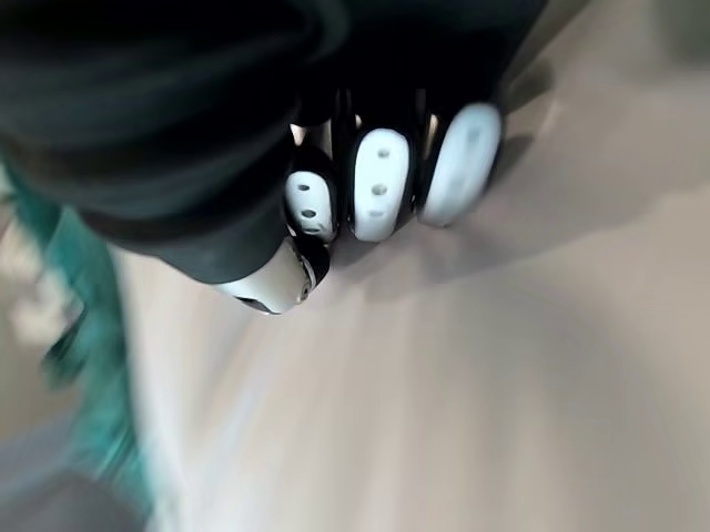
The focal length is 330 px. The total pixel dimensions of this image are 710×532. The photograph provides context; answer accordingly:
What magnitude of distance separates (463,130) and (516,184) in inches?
2.11

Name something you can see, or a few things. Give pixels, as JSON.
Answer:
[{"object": "green cloth", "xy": [89, 331]}]

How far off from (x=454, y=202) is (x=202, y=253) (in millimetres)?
70

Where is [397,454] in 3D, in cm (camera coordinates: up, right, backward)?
(-7.0, 2.1, -13.4)

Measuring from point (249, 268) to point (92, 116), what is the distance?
4.3 cm

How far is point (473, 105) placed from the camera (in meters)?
0.078

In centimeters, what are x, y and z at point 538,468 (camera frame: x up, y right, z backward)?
(-6.0, 6.1, -10.6)

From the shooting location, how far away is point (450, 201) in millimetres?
98

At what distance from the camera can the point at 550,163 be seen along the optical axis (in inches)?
4.64

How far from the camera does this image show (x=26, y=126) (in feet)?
0.145

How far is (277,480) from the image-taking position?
0.555 feet

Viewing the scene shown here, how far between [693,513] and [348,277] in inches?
5.01

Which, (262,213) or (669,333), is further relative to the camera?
(669,333)

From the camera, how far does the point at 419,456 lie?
0.129m

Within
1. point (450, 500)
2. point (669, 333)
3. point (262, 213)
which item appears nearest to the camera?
point (262, 213)

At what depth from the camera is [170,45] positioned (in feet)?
0.143

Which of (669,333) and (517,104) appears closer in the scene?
(669,333)

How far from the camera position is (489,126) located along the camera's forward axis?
0.266 ft
